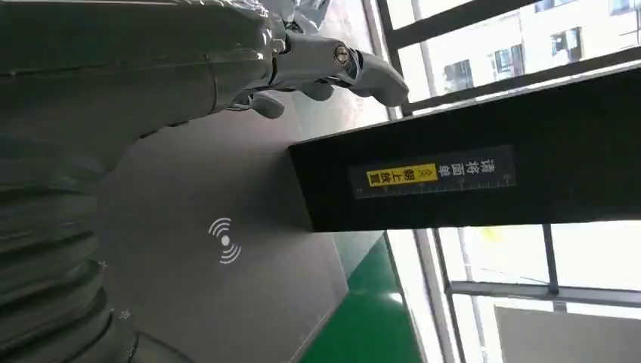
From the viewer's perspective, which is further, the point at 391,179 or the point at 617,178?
the point at 391,179

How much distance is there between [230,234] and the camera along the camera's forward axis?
0.381 metres

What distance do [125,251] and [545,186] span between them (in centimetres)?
40.9

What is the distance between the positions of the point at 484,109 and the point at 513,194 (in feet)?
0.324

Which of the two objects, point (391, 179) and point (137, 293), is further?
point (391, 179)

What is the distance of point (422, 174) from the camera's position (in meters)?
0.398

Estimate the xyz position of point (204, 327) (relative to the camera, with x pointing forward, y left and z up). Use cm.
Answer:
(33.0, 12.5, -14.8)

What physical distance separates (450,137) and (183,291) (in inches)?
12.91

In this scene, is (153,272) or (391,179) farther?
(391,179)

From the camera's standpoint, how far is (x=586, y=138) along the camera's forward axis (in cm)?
30.5

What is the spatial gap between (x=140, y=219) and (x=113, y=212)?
0.024 m

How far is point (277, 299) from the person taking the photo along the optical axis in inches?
16.95

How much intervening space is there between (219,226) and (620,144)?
0.407 metres

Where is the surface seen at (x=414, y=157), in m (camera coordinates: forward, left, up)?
(0.397, -0.108, 0.031)

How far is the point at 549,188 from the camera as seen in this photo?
0.332 metres

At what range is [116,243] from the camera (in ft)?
0.893

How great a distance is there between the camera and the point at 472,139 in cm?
35.6

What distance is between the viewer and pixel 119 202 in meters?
0.280

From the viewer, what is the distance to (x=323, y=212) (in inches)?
19.54

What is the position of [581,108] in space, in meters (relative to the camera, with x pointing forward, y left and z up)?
(0.300, -0.240, 0.070)

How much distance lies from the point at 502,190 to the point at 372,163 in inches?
6.13
